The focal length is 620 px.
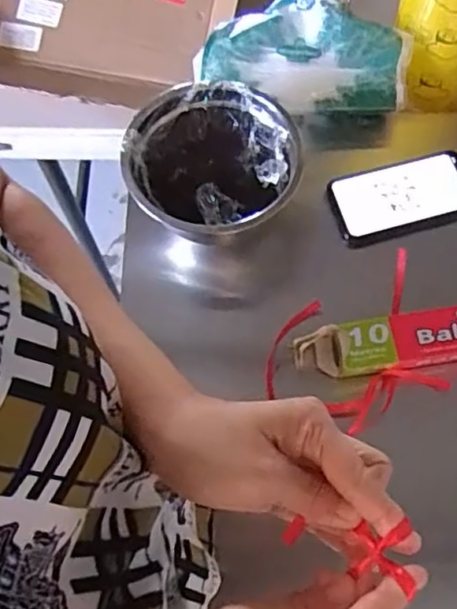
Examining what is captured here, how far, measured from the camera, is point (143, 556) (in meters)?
0.33

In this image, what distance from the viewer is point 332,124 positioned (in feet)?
2.12

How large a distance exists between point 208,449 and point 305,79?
0.45 m

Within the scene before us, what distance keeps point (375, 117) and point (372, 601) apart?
0.51 m

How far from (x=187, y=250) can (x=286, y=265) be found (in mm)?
105

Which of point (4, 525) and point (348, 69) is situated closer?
point (4, 525)

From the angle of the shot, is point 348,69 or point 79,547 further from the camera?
point 348,69

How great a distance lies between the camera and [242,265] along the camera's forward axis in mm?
650

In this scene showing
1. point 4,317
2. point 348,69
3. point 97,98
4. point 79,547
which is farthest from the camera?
point 97,98

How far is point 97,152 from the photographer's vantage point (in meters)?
0.76

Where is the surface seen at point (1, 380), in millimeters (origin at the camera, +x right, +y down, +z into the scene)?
(-80, 28, 232)

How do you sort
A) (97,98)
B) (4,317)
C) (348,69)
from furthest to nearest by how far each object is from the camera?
(97,98) > (348,69) > (4,317)

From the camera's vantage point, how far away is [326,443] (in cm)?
27.7

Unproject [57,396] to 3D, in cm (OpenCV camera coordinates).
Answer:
(-6.6, 3.6, 25.0)

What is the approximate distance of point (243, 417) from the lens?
0.947 feet

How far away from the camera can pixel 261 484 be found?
0.27m

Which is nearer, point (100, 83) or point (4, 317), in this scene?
point (4, 317)

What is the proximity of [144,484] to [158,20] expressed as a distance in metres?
0.62

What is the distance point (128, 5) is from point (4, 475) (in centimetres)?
69.6

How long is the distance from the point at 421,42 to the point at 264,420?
1.623ft

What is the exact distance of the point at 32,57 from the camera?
76.5cm

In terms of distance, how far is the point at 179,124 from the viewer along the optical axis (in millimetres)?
597

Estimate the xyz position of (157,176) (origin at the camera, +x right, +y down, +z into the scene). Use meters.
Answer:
(-0.063, -0.118, 0.584)
